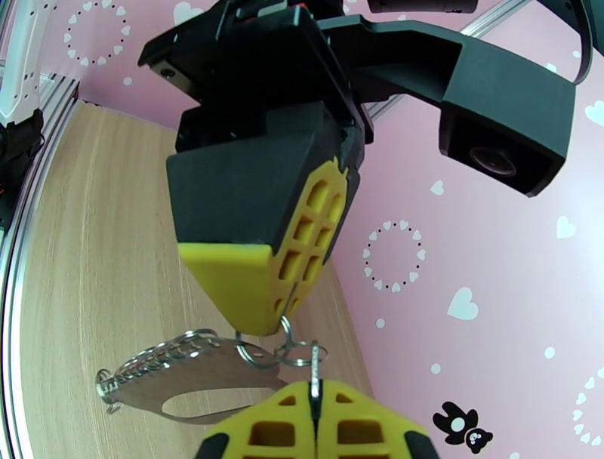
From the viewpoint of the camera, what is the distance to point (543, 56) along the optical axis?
20.74 inches

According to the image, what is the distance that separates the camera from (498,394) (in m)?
0.486

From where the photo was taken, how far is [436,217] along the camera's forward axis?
67.5 cm

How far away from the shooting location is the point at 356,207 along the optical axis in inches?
33.12

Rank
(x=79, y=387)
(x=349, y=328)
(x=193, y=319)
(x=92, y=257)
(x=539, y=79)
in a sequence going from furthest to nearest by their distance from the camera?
(x=349, y=328) > (x=193, y=319) > (x=92, y=257) > (x=79, y=387) > (x=539, y=79)

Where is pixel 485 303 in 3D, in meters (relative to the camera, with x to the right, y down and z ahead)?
(0.348, 0.132, 0.555)

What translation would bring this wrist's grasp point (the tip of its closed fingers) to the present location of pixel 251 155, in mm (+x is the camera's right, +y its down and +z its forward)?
(-20, -73, 0)

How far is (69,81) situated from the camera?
1.562 feet

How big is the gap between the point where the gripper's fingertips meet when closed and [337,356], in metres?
0.608

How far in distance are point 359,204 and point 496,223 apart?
14.62 inches

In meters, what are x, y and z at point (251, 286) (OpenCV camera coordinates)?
(-0.017, 0.014, 0.090)

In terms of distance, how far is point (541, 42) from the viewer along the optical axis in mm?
531

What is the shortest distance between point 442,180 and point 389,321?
0.349 meters

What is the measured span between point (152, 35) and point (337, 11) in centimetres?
61.6

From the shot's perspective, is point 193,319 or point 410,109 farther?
point 410,109

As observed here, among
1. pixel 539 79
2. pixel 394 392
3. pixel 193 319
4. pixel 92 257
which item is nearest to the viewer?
pixel 539 79

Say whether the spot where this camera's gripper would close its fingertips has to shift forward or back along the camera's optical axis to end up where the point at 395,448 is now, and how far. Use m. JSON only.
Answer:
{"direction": "back", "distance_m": 0.034}

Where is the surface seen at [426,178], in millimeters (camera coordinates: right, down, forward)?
(273, -140, 712)

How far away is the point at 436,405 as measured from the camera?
568mm

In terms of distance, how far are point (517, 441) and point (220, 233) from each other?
688mm

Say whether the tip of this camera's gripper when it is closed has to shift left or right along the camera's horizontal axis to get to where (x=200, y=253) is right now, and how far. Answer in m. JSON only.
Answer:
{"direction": "left", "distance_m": 0.036}

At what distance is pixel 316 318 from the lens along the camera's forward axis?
68.0 centimetres

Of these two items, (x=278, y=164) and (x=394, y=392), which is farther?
(x=394, y=392)

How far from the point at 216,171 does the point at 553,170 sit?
103 mm

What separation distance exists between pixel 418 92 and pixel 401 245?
655 mm

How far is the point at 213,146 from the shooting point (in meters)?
0.097

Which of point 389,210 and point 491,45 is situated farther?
point 389,210
